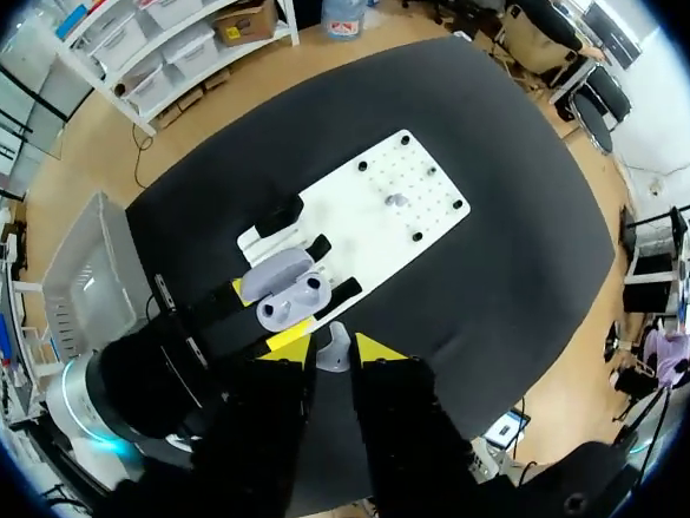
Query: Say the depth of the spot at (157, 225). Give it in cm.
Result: 32.3 centimeters.
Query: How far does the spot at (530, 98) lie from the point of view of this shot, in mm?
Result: 360 millimeters.
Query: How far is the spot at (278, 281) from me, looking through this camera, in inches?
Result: 5.7 inches.
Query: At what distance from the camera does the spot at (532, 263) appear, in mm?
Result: 324 millimeters.
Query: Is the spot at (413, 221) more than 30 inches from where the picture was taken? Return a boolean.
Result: False
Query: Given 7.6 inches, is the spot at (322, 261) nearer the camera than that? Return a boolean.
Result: False
